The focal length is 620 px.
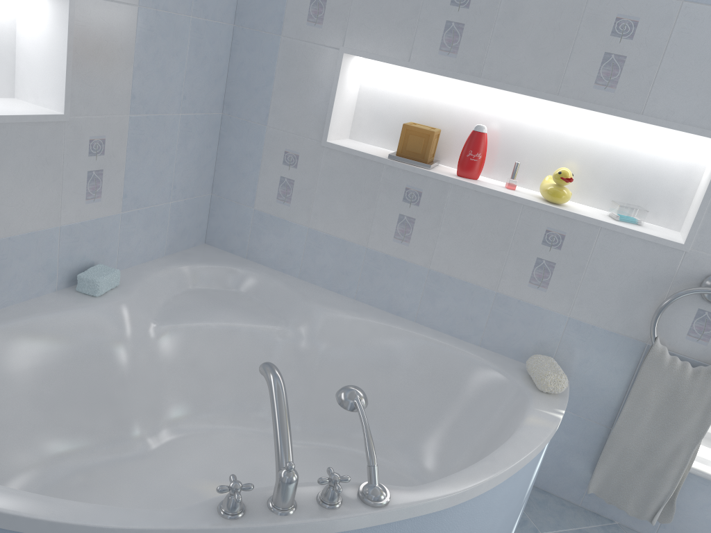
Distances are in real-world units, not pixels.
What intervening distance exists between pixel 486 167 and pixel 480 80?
1.17 ft

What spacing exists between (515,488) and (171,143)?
5.31 ft

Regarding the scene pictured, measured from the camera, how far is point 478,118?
2227mm

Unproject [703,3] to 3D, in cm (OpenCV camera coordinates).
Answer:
(97, -74, 172)

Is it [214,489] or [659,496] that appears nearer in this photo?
[214,489]

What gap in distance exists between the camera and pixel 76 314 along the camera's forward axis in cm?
188

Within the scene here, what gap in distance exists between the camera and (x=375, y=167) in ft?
7.31

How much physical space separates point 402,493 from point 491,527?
453 millimetres

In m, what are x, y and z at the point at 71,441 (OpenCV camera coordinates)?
(-0.85, 0.52, 1.85)

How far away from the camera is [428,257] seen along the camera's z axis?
223 centimetres

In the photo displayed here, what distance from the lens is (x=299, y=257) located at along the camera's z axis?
245 centimetres

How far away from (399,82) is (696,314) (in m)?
1.29

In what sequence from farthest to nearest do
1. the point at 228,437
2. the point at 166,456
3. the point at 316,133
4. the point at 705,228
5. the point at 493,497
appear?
the point at 316,133
the point at 228,437
the point at 166,456
the point at 705,228
the point at 493,497

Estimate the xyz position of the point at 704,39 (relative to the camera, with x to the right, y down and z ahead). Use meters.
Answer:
(0.99, -0.64, 1.74)

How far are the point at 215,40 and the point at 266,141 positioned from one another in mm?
406

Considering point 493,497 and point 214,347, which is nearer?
point 493,497

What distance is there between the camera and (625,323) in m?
2.00

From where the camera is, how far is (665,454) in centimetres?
198

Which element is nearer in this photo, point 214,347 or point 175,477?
point 175,477

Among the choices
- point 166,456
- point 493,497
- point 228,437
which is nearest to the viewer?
point 493,497

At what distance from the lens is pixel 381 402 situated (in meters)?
2.23

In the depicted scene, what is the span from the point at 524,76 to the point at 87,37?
1.31 m

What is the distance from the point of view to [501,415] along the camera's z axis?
6.66ft
